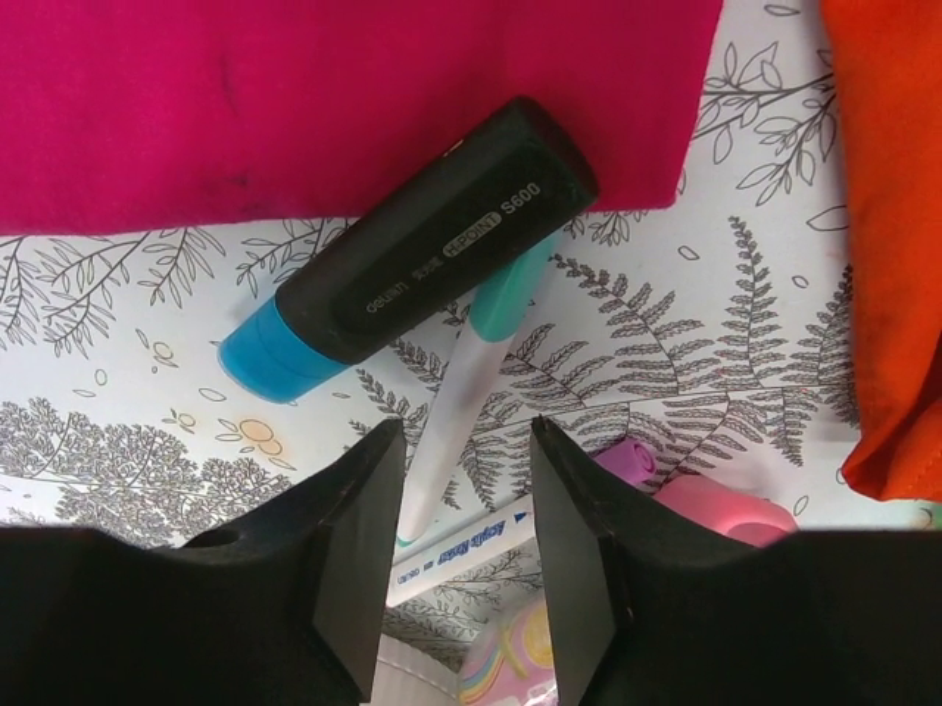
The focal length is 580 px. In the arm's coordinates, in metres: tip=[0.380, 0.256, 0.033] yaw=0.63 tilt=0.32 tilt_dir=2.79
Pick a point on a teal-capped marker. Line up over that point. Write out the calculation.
Teal-capped marker: pixel (502, 300)
Where the gripper would land: (475, 400)
Error right in the image ≈ 0.008 m
Error up in the image ≈ 0.036 m
Image right, in the arm's axes = (cos(yaw), sin(yaw)) = (cos(0.63), sin(0.63)) = (0.808, 0.589)
Image up, in the arm's axes = (-sin(yaw), cos(yaw)) = (-0.589, 0.808)
Move = error right · image right + error up · image up = 0.008 · (0.808, 0.589) + 0.036 · (-0.589, 0.808) = (-0.015, 0.034) m
Target = tip + move = (0.380, 0.256) + (-0.015, 0.034) = (0.365, 0.290) m
Distance to move = √((-0.015)² + 0.034²) = 0.037 m
Already lined up (within 0.02 m)? 0.037 ≥ 0.02, so no
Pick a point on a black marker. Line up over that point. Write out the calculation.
Black marker: pixel (515, 180)
Where the gripper would land: (475, 400)
Error right in the image ≈ 0.011 m
Error up in the image ≈ 0.069 m
Image right, in the arm's axes = (cos(yaw), sin(yaw)) = (cos(0.63), sin(0.63)) = (0.808, 0.589)
Image up, in the arm's axes = (-sin(yaw), cos(yaw)) = (-0.589, 0.808)
Move = error right · image right + error up · image up = 0.011 · (0.808, 0.589) + 0.069 · (-0.589, 0.808) = (-0.032, 0.062) m
Target = tip + move = (0.380, 0.256) + (-0.032, 0.062) = (0.348, 0.318) m
Distance to move = √((-0.032)² + 0.062²) = 0.070 m
Already lined up (within 0.02 m)? 0.070 ≥ 0.02, so no
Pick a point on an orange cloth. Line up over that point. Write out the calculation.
Orange cloth: pixel (888, 40)
Where the gripper would land: (475, 400)
Error right in the image ≈ 0.067 m
Error up in the image ≈ 0.090 m
Image right, in the arm's axes = (cos(yaw), sin(yaw)) = (cos(0.63), sin(0.63)) = (0.808, 0.589)
Image up, in the arm's axes = (-sin(yaw), cos(yaw)) = (-0.589, 0.808)
Move = error right · image right + error up · image up = 0.067 · (0.808, 0.589) + 0.090 · (-0.589, 0.808) = (0.001, 0.112) m
Target = tip + move = (0.380, 0.256) + (0.001, 0.112) = (0.381, 0.368) m
Distance to move = √(0.001² + 0.112²) = 0.112 m
Already lined up (within 0.02 m)? 0.112 ≥ 0.02, so no
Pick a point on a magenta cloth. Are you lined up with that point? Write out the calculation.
Magenta cloth: pixel (162, 113)
Where the gripper would land: (475, 400)
Error right in the image ≈ -0.056 m
Error up in the image ≈ 0.077 m
Image right, in the arm's axes = (cos(yaw), sin(yaw)) = (cos(0.63), sin(0.63)) = (0.808, 0.589)
Image up, in the arm's axes = (-sin(yaw), cos(yaw)) = (-0.589, 0.808)
Move = error right · image right + error up · image up = -0.056 · (0.808, 0.589) + 0.077 · (-0.589, 0.808) = (-0.091, 0.029) m
Target = tip + move = (0.380, 0.256) + (-0.091, 0.029) = (0.289, 0.285) m
Distance to move = √((-0.091)² + 0.029²) = 0.096 m
Lined up (within 0.02 m)? 0.096 ≥ 0.02, so no
